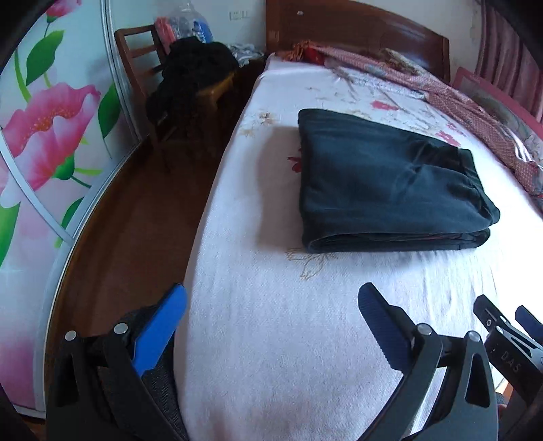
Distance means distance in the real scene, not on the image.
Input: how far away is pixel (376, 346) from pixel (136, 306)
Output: 81.1 centimeters
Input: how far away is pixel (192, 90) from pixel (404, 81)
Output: 105.8 centimeters
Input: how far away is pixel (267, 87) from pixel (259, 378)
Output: 69.9 centimeters
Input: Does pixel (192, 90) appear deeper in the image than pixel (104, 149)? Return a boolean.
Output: False
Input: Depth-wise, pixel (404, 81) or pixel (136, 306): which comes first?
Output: Pixel (136, 306)
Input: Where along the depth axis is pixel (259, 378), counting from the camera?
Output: 12.8 centimeters
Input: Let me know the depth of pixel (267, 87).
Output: 55.2 centimeters
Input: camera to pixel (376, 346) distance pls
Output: 13.7 centimeters
